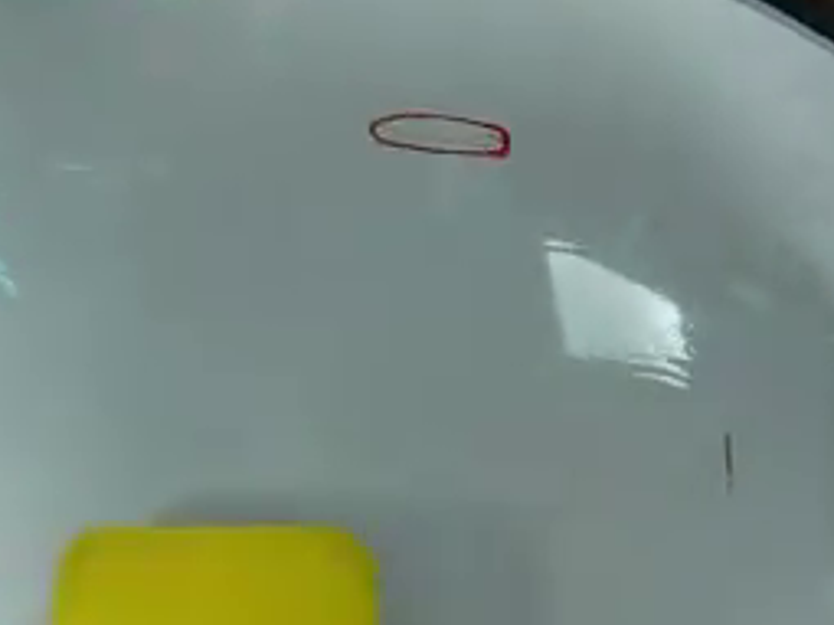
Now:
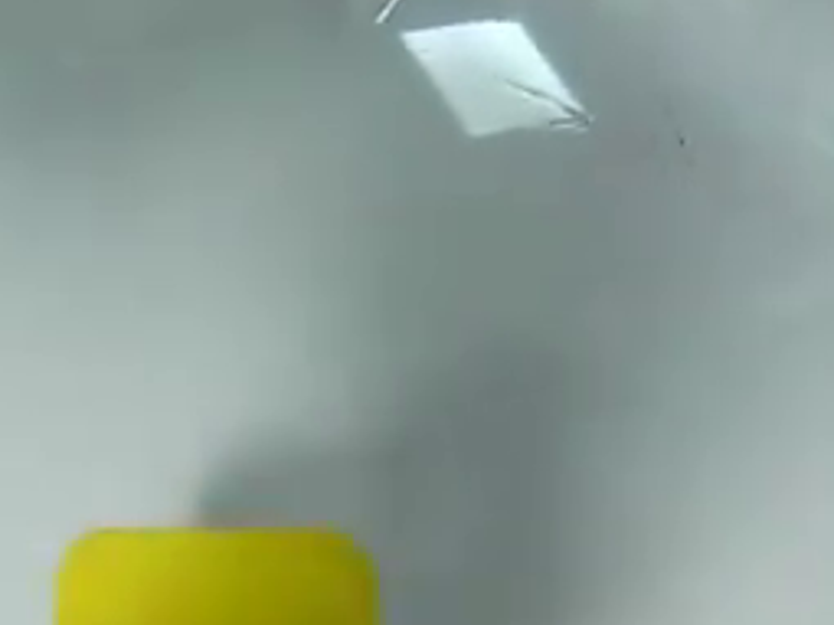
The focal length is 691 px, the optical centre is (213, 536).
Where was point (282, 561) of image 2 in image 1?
moved
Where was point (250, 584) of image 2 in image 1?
moved
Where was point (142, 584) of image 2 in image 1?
moved
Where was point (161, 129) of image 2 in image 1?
out of view
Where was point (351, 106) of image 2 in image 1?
out of view
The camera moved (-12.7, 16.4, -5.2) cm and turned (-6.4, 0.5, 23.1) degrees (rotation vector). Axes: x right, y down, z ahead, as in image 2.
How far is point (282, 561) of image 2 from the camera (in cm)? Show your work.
In image 1: it moved, so can't triangulate
Estimated depth ≈ 9.9 cm
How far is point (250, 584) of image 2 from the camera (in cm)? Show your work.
In image 1: it moved, so can't triangulate
Estimated depth ≈ 9.8 cm
